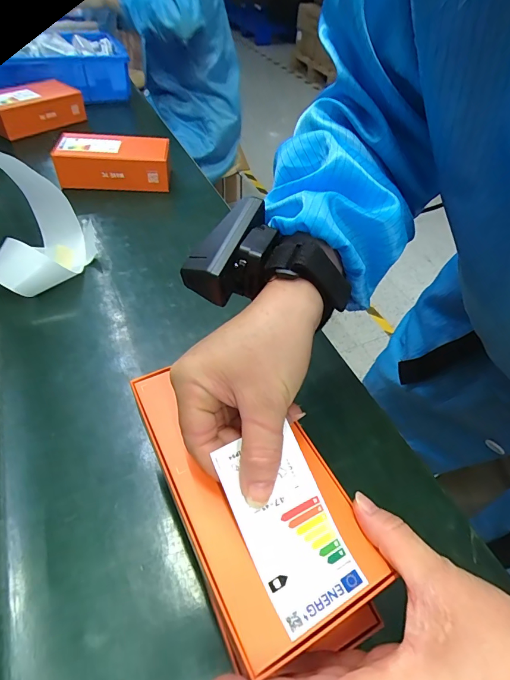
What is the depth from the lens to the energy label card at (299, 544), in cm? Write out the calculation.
Opposite edges: (237, 439), (327, 616)
Real size across the line of sight: about 10.6 cm
Apparent size = sqrt((327 - 237)^2 + (616 - 439)^2) = 199 px
Focal length: about 370 px
Depth = focal length * real size / apparent size = 370 * 10.6 / 199 = 19.7 cm
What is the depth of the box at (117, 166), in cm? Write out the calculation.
Opposite edges: (51, 160), (168, 164)
Real size across the line of sight: about 20.9 cm
Apparent size = sqrt((168 - 51)^2 + (164 - 160)^2) = 117 px
Depth = focal length * real size / apparent size = 370 * 20.9 / 117 = 66.1 cm
